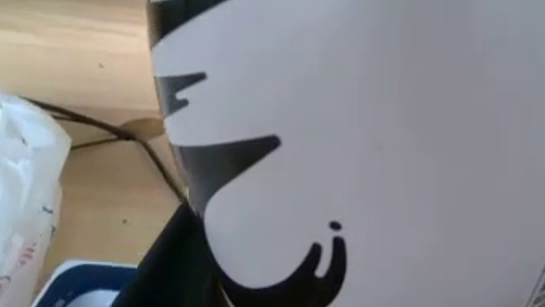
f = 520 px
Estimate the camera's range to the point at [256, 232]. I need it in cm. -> Close to 7.2 cm.
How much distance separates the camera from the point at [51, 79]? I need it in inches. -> Depth: 21.7 in.
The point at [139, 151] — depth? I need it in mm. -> 483 mm.
